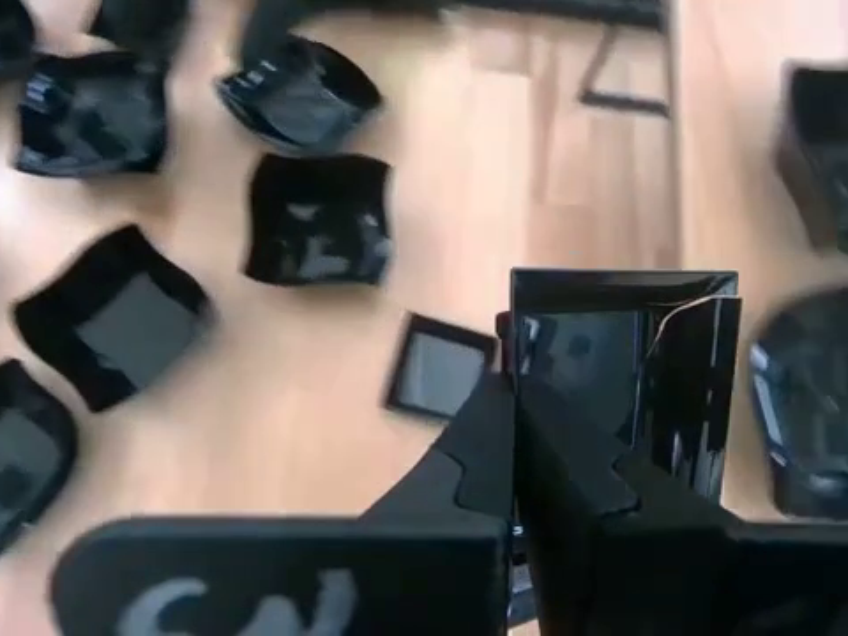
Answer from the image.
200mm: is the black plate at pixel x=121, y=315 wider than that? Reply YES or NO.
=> NO
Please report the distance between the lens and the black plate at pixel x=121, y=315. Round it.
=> 36cm
